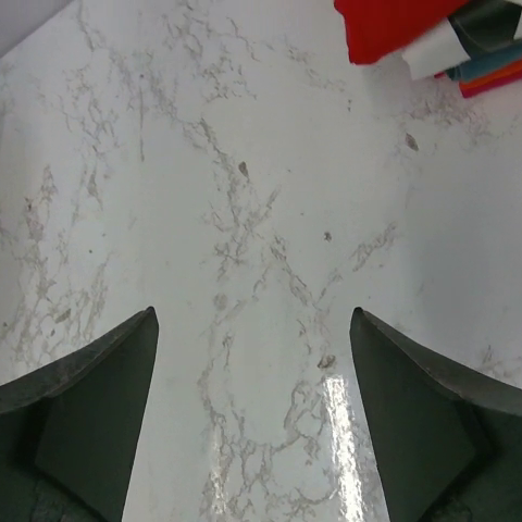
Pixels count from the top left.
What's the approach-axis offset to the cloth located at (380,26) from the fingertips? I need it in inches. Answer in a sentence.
The along-axis distance from the fingertips to the cloth located at (380,26) works out to 4.6 inches.
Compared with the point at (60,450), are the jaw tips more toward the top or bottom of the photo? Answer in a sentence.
The jaw tips are closer to the top edge than the point at (60,450).
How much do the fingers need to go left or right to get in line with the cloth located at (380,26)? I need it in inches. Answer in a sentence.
With respect to the gripper tips, the lateral displacement of the cloth located at (380,26) is 2.2 inches to the right.
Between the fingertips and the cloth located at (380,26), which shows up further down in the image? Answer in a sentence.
In the image, the fingertips appear further down.
